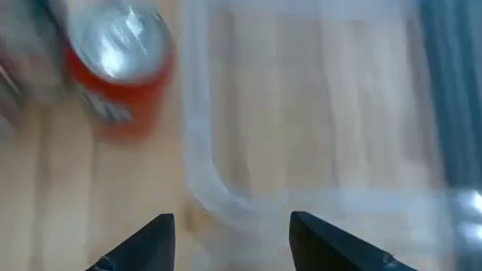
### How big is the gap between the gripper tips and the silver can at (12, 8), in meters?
0.159

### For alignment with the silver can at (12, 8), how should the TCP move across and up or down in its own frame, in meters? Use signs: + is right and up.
(-0.107, 0.072)

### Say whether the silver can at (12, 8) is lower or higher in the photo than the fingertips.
higher

